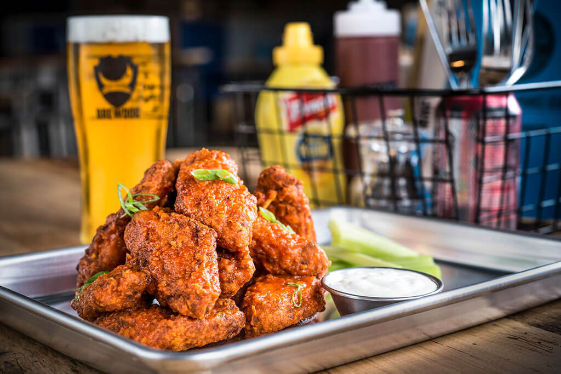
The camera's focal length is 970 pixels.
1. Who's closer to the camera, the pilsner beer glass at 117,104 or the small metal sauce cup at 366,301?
The small metal sauce cup
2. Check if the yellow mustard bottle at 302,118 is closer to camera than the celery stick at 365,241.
No
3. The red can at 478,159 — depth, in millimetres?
771 millimetres
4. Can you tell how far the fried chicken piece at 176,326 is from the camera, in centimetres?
53 centimetres
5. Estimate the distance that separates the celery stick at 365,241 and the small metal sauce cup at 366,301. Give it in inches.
6 inches
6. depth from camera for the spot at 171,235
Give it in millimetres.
555 millimetres
